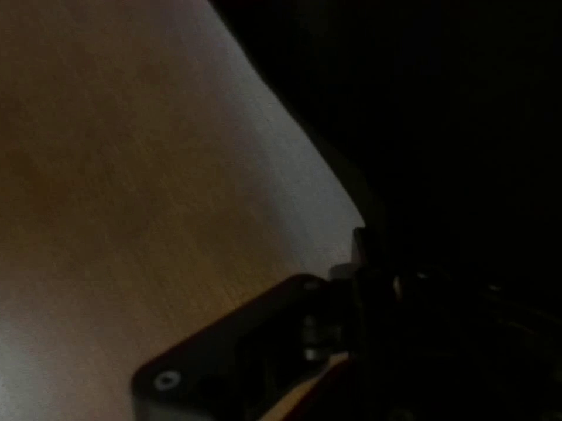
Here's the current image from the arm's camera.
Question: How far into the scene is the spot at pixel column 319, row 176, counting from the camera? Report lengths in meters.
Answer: Roughly 0.245 m.

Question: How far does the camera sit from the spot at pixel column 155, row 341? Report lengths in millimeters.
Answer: 216 mm or so.

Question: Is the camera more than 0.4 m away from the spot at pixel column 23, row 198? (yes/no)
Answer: no

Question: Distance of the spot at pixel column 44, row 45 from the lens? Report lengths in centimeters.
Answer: The camera is 22.5 cm from the spot at pixel column 44, row 45.

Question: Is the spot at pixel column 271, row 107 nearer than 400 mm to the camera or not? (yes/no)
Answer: yes

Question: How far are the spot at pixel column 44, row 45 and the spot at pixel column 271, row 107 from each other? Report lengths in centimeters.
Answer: The distance is about 12.0 cm.

